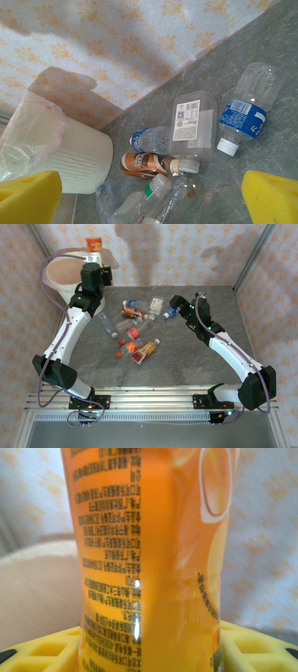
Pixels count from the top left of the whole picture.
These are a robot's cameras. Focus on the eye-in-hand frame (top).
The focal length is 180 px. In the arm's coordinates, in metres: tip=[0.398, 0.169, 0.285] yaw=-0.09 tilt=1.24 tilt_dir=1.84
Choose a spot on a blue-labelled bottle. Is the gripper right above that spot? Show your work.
Blue-labelled bottle: at (243, 117)
Spot straight below the gripper: (295, 218)
Offset right in the image ≈ -0.001 m
Offset up in the image ≈ 0.132 m
Image right, in the arm's axes = (cos(yaw), sin(yaw)) = (cos(-0.09), sin(-0.09)) = (0.996, -0.090)
Image up, in the arm's axes = (-sin(yaw), cos(yaw)) = (0.090, 0.996)
Move = offset right * image right + offset up * image up = -0.001 * (0.996, -0.090) + 0.132 * (0.090, 0.996) = (0.011, 0.132) m
Goal = tip + move = (0.398, 0.169) + (0.011, 0.132) = (0.409, 0.301) m
Distance to move = sqrt(0.011^2 + 0.132^2) = 0.132 m
Lined up (within 0.02 m)? 0.132 >= 0.02, so no
